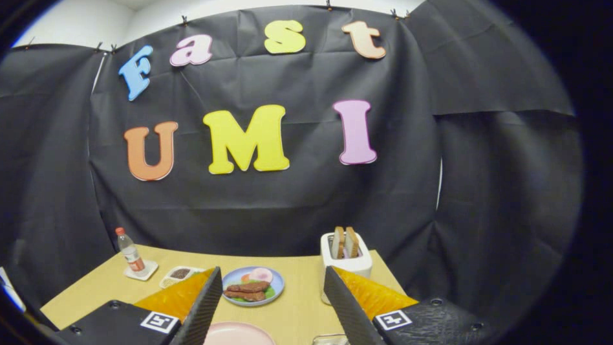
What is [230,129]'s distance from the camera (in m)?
0.813

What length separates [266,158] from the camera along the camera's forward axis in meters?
0.837

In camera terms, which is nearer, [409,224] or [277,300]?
[277,300]

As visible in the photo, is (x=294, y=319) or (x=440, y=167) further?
(x=440, y=167)

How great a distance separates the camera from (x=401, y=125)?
2.802ft

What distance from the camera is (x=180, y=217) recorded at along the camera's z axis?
0.806m

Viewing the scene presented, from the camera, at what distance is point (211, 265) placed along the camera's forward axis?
63.6 cm

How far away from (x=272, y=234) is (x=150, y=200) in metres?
0.622

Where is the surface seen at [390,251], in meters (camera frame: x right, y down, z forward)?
(0.431, 0.435, 0.901)

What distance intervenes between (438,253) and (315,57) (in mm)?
1215

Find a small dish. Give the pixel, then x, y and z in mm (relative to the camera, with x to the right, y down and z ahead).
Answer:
[180, 275], at (-412, 398, 519)

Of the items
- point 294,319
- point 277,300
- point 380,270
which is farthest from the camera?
point 380,270

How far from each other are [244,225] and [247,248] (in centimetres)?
12.8

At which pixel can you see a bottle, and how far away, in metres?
(130,251), 0.453 metres

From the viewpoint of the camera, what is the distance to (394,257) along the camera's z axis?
910mm

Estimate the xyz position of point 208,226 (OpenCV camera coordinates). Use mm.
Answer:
(-430, 274, 824)

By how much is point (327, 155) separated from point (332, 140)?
0.074 meters

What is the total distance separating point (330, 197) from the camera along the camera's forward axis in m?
0.868

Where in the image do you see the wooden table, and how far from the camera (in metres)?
(298, 325), 0.380 metres

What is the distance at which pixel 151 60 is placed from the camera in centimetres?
71.6
